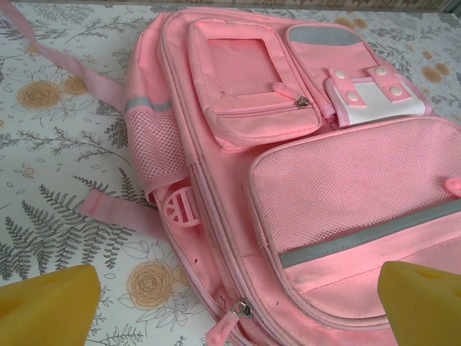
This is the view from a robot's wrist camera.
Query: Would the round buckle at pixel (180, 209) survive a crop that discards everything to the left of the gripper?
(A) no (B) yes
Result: (A)
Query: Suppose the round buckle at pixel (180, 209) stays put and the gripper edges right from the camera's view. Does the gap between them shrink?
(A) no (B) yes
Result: (A)
